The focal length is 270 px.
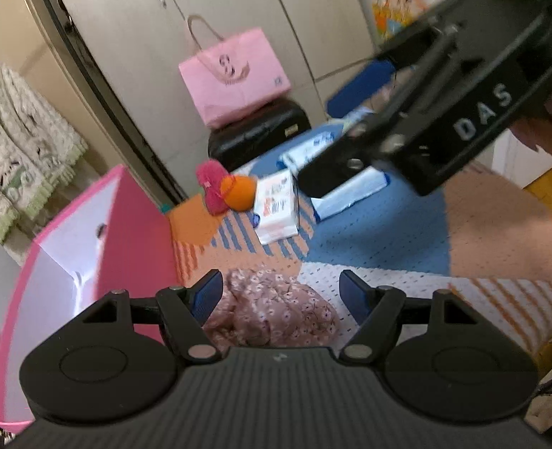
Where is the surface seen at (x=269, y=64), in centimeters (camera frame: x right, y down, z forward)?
(-2.1, -52.1, 75.9)

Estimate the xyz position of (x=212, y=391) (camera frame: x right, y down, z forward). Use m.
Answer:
(-0.013, 0.034, 0.045)

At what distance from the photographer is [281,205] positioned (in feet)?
0.847

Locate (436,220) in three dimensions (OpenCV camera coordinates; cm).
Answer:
(13.8, -0.2, 19.8)

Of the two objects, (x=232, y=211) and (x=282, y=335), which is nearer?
(x=282, y=335)

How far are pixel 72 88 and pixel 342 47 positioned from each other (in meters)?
1.142

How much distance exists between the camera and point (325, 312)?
17.7 cm

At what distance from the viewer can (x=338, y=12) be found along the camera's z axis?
806 millimetres

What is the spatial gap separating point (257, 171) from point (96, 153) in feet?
3.259

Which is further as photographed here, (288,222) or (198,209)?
(198,209)

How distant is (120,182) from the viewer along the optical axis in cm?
25.4

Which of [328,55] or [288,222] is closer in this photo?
[288,222]

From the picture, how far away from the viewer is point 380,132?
3.05 inches

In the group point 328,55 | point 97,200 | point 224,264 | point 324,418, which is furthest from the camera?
point 328,55

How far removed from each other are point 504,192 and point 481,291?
11.0 centimetres

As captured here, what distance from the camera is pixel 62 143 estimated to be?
2.370ft

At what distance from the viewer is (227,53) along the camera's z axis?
2.423 feet

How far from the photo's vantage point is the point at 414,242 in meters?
0.195

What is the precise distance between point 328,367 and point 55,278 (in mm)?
416

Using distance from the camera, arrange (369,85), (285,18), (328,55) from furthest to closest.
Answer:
(328,55)
(285,18)
(369,85)

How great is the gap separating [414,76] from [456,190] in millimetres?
191

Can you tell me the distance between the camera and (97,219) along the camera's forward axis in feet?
0.995

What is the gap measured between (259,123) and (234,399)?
852 mm
